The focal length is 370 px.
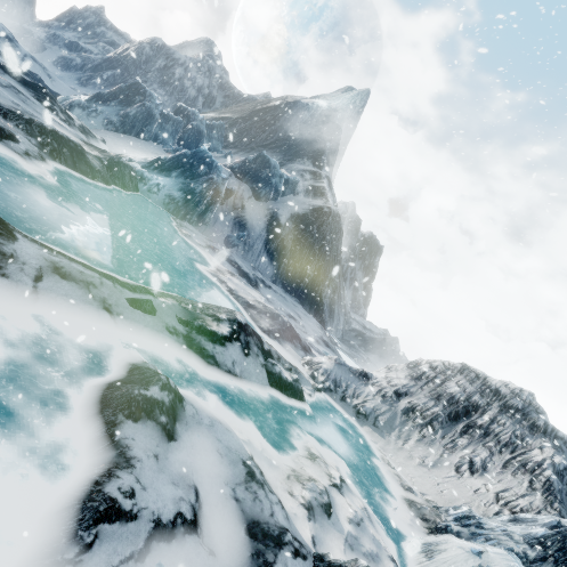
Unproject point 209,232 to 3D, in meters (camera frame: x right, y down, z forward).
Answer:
(-6.41, -4.48, 30.37)

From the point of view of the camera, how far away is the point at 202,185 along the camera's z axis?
29600 millimetres

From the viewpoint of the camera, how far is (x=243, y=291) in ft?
63.8

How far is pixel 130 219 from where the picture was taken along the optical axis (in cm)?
1727

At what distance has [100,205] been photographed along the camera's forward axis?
15198mm

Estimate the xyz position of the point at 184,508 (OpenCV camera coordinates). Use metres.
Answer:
(-1.20, 2.64, 4.49)

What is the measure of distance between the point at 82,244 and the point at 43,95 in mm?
20958

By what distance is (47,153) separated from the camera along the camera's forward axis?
14.2 m

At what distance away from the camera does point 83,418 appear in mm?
4695

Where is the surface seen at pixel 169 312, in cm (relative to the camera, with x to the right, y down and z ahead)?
(-291, 68, 909)

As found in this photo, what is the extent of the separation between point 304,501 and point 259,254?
27.5 metres

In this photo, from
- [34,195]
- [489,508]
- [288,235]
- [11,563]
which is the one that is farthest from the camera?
[288,235]

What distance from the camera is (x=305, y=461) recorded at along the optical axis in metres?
8.17

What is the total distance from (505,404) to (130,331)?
610 inches

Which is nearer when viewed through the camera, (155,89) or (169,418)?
(169,418)

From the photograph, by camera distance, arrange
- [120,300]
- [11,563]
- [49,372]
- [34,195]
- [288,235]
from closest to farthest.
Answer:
[11,563]
[49,372]
[120,300]
[34,195]
[288,235]

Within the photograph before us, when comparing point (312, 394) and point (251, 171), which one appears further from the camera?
point (251, 171)

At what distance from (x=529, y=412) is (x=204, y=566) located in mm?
16036

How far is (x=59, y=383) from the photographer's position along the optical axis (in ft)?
16.8

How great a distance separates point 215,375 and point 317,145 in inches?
1945

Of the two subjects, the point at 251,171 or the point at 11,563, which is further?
the point at 251,171

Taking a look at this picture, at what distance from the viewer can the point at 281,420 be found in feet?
32.2

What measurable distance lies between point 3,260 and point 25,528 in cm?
419
